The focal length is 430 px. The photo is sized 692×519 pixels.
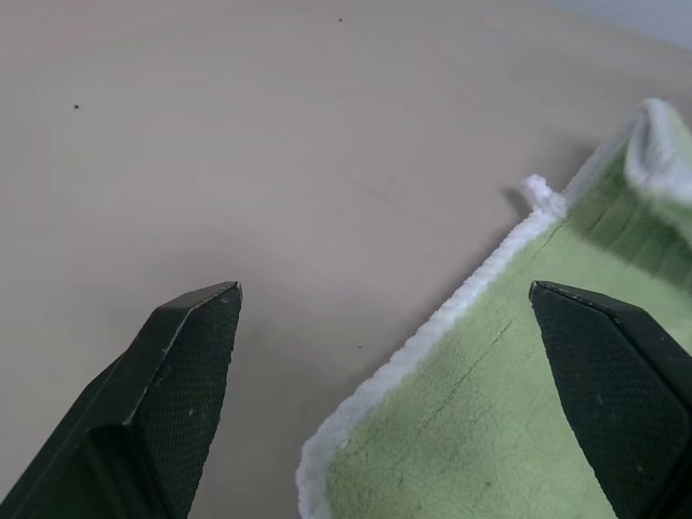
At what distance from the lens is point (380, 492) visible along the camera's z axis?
0.441ft

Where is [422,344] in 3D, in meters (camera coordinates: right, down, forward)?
(0.031, 0.035, 0.176)

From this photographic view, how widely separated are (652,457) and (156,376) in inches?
2.92

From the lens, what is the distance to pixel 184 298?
0.085 metres

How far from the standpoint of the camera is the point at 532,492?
0.462ft

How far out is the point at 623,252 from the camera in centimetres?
22.4

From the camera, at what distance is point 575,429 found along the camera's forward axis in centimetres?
8.3

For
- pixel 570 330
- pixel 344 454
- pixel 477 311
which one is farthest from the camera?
pixel 477 311

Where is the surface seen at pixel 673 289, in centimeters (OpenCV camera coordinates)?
(16.6, 1.4, 21.3)

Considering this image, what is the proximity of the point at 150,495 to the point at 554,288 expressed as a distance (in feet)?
0.282

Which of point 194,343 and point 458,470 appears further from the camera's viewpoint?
point 458,470

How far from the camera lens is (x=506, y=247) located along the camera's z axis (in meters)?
0.219

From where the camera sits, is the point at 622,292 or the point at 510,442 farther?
the point at 622,292

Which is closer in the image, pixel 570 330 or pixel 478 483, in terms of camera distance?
pixel 570 330

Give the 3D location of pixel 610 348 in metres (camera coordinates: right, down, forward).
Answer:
(0.045, 0.015, 0.072)

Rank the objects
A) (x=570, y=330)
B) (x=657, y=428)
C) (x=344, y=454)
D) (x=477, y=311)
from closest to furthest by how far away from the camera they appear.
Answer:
(x=657, y=428)
(x=570, y=330)
(x=344, y=454)
(x=477, y=311)

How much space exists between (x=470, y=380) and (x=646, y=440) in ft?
0.345

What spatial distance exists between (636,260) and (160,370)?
241 millimetres

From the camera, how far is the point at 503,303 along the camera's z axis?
19.6 centimetres

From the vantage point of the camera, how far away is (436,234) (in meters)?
0.230

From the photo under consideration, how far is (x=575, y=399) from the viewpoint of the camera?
0.273 feet

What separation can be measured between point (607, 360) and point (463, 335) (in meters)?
0.108
